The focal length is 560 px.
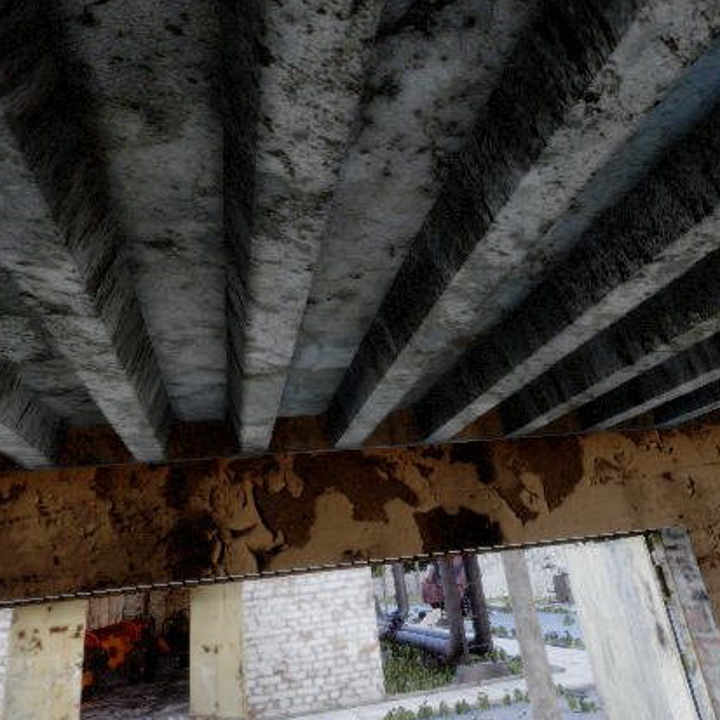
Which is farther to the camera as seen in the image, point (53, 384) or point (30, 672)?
point (30, 672)

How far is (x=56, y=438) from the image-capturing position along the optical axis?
267cm

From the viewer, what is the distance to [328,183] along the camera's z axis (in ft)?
3.43

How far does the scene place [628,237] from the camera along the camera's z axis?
1531 millimetres

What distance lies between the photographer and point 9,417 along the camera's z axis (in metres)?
2.14

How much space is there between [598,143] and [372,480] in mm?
2454

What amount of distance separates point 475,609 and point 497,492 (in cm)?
2057

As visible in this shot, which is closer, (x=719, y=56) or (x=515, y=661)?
(x=719, y=56)

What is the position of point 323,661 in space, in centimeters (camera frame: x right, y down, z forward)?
(-129, 1047, 1964)

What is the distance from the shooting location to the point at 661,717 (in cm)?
407

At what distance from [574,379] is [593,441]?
1131 millimetres

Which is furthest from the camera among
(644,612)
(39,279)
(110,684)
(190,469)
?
(110,684)

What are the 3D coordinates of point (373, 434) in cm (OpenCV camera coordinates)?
(8, 42, 318)

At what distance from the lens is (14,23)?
0.77m

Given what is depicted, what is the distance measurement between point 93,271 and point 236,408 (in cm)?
123

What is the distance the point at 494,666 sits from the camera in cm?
2036

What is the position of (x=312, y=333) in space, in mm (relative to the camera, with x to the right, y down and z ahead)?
(-177, -99, 2073)

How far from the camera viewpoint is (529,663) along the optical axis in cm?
954

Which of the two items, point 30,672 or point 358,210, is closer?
point 358,210

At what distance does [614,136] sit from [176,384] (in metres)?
1.93

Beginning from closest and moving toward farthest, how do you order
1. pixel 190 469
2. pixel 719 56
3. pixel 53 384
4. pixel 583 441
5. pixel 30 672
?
pixel 719 56, pixel 53 384, pixel 190 469, pixel 583 441, pixel 30 672

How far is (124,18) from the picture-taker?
862mm

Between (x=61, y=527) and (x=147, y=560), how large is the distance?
46cm
